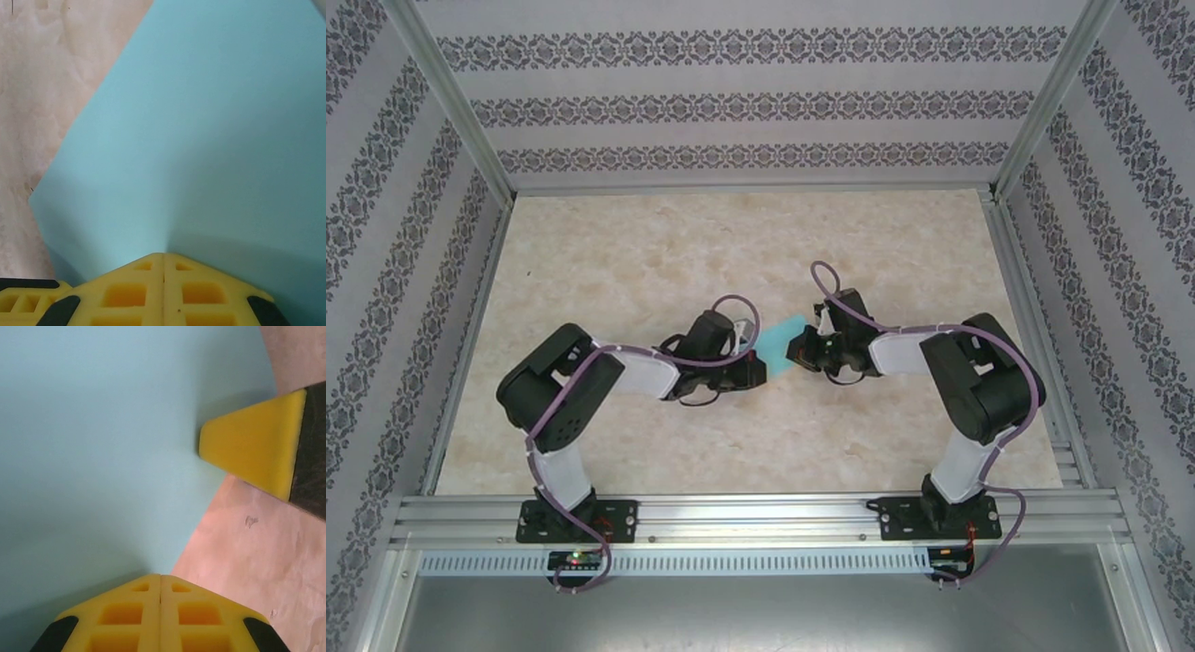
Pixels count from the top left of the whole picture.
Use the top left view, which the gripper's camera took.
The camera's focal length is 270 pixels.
To center the paper at (x=219, y=136) on the tool axis, the gripper moves 14 millimeters right and 49 millimeters up.
